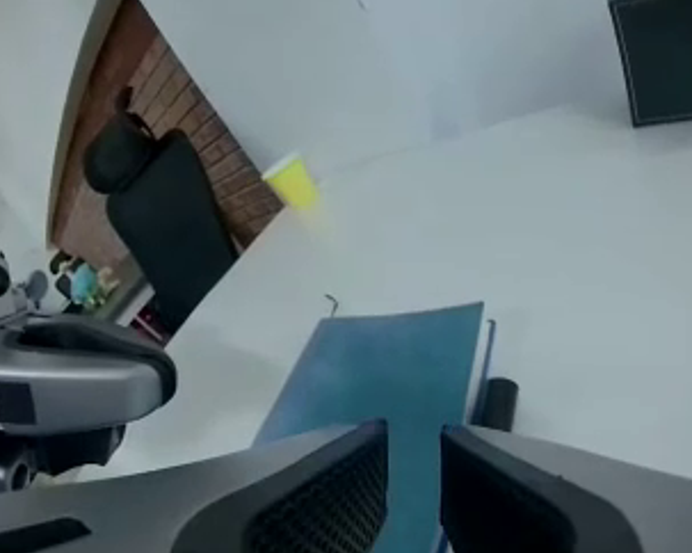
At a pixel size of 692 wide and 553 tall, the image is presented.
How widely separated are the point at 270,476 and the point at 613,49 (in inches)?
25.58

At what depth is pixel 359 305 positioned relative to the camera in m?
0.289

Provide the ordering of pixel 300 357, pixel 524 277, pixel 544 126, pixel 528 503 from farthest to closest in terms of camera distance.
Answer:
pixel 544 126 > pixel 300 357 > pixel 524 277 > pixel 528 503

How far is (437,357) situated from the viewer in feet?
0.610

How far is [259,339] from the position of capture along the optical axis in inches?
13.58

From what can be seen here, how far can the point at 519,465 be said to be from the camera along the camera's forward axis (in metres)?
0.074

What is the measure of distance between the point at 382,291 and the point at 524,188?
0.513 feet

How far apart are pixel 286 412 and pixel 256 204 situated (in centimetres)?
101.0

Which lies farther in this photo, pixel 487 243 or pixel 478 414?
pixel 487 243

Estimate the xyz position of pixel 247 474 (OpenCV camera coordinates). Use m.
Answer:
(-0.022, 0.042, 0.070)

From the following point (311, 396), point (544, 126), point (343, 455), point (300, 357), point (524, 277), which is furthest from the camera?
point (544, 126)

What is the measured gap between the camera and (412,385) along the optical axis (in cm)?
18.6

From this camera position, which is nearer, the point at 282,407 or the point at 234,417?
the point at 282,407

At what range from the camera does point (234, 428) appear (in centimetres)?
26.9

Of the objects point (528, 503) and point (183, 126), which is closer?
point (528, 503)

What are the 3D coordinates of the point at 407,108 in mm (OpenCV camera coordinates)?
(83, -241, 452)

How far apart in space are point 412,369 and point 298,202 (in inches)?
16.51

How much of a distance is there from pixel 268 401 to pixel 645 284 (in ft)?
0.902

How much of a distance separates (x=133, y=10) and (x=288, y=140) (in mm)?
731

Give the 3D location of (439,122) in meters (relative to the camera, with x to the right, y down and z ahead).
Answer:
(0.128, -0.220, 0.444)

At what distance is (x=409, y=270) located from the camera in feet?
0.926

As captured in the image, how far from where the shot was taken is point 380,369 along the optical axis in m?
0.209

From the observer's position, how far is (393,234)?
34.1 cm
